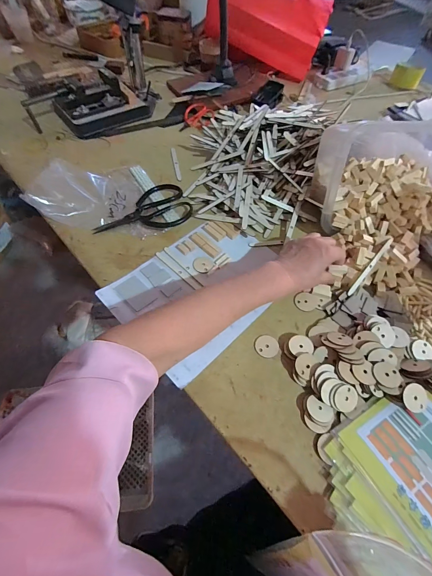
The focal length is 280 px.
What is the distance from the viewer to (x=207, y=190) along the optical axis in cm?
59.7

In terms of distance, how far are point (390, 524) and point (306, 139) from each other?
0.605 meters

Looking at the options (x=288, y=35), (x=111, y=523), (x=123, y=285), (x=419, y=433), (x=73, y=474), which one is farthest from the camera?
(x=288, y=35)

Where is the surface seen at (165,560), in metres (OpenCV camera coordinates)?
(-0.069, 0.374, 0.382)

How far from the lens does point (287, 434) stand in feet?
1.154

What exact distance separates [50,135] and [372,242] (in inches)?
30.11

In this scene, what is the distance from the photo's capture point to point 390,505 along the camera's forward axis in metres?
0.301

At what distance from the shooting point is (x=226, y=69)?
79.2 cm

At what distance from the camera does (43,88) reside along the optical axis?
774mm

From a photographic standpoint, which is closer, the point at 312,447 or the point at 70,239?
the point at 312,447

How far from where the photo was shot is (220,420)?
0.353m

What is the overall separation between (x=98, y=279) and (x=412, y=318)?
50.4cm

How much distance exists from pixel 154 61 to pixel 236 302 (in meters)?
1.095

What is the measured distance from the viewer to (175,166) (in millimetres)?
633

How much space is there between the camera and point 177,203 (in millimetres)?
558

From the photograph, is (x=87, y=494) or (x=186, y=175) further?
(x=186, y=175)

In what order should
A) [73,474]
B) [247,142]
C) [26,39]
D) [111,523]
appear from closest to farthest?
[73,474] < [111,523] < [247,142] < [26,39]

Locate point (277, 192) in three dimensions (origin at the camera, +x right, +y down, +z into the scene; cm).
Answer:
(12.3, -18.8, 55.2)

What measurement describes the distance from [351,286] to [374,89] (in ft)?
2.800

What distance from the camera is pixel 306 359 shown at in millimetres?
383

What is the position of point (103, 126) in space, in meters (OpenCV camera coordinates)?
(-0.287, -0.411, 0.708)

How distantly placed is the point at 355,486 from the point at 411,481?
0.064m

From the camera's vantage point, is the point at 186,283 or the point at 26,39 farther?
the point at 26,39
